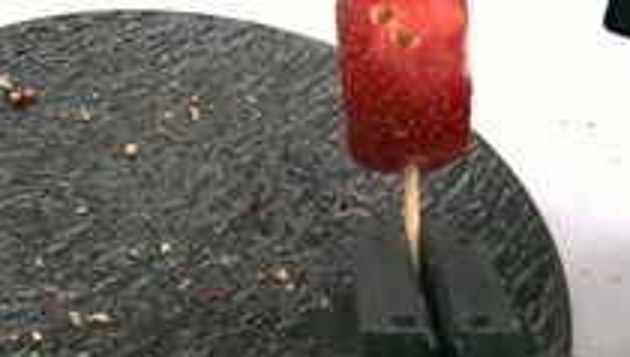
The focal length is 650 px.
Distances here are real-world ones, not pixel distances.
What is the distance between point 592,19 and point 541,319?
300 millimetres

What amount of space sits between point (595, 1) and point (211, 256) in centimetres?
36.8

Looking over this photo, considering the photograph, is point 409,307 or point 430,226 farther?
point 430,226

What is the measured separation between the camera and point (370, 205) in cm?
22.0

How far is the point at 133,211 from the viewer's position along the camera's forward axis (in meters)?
0.194

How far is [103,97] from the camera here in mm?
225

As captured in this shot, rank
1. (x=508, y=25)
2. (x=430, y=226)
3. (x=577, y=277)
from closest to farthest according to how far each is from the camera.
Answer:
1. (x=430, y=226)
2. (x=577, y=277)
3. (x=508, y=25)

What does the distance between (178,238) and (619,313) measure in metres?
0.153

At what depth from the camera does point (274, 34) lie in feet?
0.873

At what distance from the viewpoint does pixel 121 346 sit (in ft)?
0.519

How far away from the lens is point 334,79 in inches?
10.19

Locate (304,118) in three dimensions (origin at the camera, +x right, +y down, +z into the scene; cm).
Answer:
(-0.4, -2.2, 24.4)

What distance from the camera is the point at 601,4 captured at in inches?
17.43

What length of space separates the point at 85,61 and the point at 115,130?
0.032m

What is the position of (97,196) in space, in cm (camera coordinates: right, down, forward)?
(-6.4, 0.6, 19.5)

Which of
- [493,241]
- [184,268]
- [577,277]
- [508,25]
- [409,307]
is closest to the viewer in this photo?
[409,307]

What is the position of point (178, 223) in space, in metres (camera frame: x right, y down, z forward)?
(-0.040, 0.014, 0.195)

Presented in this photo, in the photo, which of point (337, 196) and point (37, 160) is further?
point (337, 196)

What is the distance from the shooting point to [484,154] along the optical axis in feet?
0.776

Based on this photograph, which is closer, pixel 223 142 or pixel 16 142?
pixel 16 142

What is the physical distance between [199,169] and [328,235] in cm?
4.7

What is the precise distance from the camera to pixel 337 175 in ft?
0.748
